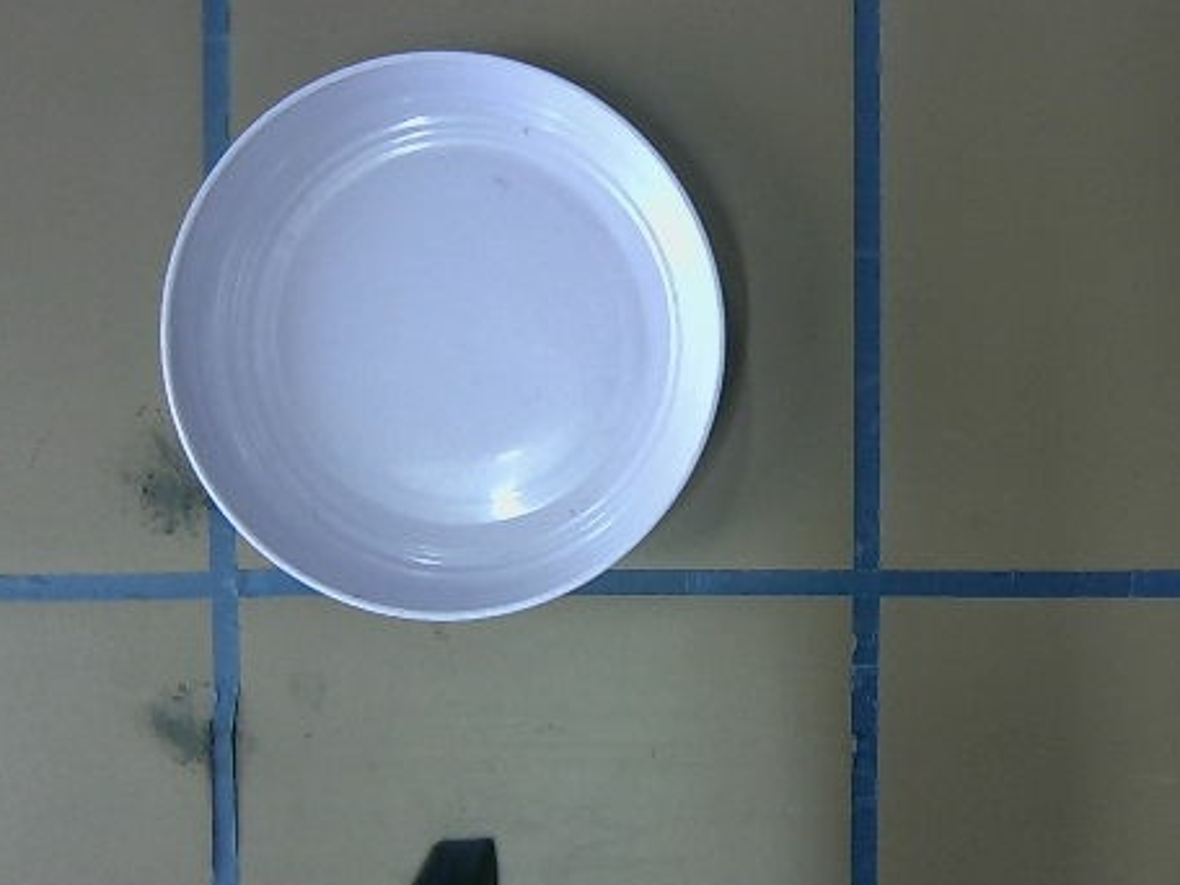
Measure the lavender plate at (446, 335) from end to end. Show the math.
Real size: about 20.0 cm
Edges: (443, 53), (443, 619)
Size in pixels = 619 - 53 = 566 px
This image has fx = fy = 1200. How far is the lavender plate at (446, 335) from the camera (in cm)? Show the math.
Distance = focal length * real size / size in pixels = 1200 * 20.0 / 566 = 42.4 cm
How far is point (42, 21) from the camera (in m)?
0.45
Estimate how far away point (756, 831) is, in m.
0.45
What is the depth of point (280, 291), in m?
0.44
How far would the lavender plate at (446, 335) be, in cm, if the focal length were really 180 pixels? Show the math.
Distance = focal length * real size / size in pixels = 180 * 20.0 / 566 = 6.4 cm
